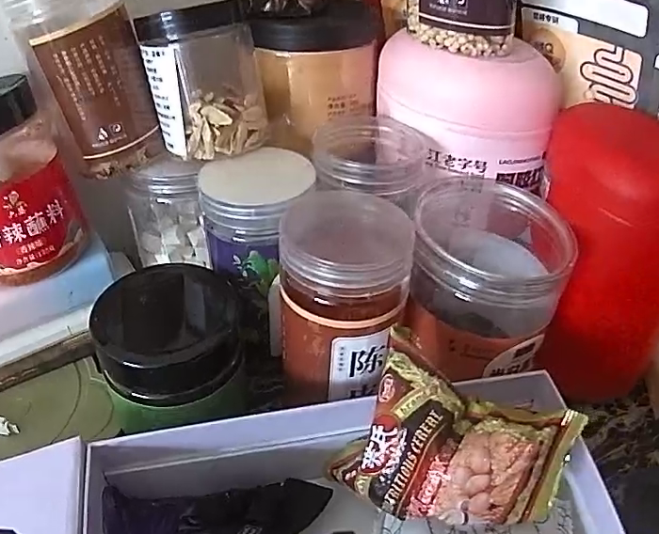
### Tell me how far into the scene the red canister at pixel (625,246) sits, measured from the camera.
10.4 inches.

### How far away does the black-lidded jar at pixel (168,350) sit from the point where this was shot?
9.7 inches.

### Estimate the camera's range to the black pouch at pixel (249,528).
9.1 inches.

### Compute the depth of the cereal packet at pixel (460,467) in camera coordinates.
8.2 inches.

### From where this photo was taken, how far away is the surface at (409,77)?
11.9 inches.

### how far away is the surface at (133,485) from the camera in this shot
9.7 inches.

